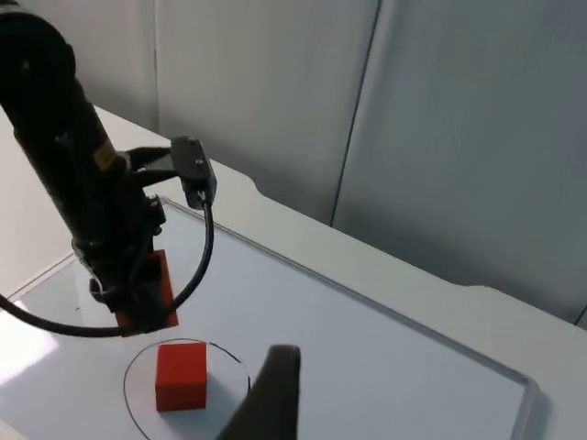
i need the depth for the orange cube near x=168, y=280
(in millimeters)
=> 463 millimeters
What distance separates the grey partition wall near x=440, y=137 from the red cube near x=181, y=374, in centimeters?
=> 46.2 centimeters
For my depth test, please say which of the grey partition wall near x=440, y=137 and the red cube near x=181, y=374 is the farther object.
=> The grey partition wall
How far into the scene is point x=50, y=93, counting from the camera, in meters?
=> 0.345 meters
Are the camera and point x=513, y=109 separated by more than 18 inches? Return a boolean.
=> True
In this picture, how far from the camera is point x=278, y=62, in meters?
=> 0.840 meters
